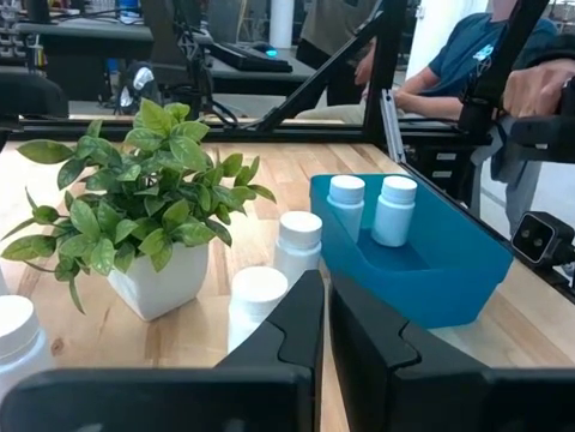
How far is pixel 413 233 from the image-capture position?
0.451 meters

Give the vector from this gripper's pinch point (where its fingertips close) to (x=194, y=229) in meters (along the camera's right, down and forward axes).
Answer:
(-0.070, -0.011, 0.138)

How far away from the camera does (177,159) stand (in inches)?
9.09

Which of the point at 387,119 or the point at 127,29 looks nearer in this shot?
the point at 387,119

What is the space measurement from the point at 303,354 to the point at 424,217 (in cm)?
40.1

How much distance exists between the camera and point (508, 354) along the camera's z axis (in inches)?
12.74

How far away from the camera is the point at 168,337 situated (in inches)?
12.06

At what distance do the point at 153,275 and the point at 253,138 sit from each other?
0.507 meters

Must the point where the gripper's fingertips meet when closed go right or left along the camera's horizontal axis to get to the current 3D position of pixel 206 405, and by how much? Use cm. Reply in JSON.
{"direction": "left", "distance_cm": 1.9}

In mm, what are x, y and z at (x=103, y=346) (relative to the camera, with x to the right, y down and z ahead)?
(-139, 99, 292)

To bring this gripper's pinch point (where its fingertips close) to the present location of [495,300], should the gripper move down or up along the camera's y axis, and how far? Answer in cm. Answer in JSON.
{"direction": "down", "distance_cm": 6.6}

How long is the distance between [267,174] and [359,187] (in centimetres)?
24.2

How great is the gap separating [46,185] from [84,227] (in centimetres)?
35.9

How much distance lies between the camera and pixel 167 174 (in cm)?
24.5

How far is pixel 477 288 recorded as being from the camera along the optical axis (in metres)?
0.304

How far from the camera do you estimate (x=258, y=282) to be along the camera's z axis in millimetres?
243

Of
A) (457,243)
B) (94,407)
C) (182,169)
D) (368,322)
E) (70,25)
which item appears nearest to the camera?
(94,407)

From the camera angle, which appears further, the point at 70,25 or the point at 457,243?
the point at 70,25

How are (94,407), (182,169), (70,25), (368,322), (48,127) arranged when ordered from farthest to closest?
(70,25) → (48,127) → (182,169) → (368,322) → (94,407)

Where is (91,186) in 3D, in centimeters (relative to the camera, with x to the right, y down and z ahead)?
(-12.2, -1.8, 24.2)

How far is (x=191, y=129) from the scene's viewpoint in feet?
0.788

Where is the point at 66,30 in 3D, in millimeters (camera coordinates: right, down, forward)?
(-562, -471, 986)

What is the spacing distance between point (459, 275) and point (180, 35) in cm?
57.4

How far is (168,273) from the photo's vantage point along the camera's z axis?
0.977 feet

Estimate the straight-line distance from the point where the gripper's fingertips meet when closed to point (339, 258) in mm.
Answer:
247

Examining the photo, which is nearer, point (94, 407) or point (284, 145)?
point (94, 407)

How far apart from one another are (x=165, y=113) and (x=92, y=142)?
4.9 cm
